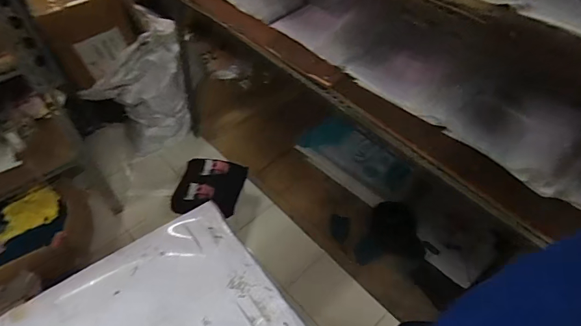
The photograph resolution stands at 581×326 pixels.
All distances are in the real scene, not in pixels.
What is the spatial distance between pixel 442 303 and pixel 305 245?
0.565 m

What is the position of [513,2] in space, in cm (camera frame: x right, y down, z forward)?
(39.4, -28.3, 66.1)

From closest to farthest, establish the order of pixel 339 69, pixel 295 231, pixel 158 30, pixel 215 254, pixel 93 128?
pixel 215 254, pixel 339 69, pixel 158 30, pixel 295 231, pixel 93 128

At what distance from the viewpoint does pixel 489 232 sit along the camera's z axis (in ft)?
4.698

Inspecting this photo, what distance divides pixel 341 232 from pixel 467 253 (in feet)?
1.573

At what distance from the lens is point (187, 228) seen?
61.7 cm

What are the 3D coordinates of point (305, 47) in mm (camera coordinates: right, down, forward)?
(42, -336, 1091)

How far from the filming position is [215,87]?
179.7 centimetres

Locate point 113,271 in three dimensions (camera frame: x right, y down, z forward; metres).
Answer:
(-0.264, 0.161, 0.558)

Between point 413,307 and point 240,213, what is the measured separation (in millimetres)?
746

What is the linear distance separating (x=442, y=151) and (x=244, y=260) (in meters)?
0.564

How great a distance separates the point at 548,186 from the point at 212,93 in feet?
4.735

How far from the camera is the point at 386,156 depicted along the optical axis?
1.583m

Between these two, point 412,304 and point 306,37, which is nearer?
point 306,37

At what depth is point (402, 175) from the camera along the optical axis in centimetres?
156.8

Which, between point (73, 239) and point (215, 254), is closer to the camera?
point (215, 254)

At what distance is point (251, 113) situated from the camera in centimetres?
200.8

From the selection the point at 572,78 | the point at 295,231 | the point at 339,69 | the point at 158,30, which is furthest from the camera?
the point at 295,231

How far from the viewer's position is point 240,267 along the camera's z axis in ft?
1.830

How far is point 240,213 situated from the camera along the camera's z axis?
1559mm

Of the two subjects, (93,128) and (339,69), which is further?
(93,128)

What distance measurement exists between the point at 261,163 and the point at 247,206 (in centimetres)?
34.7

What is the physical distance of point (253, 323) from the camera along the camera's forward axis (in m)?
0.506
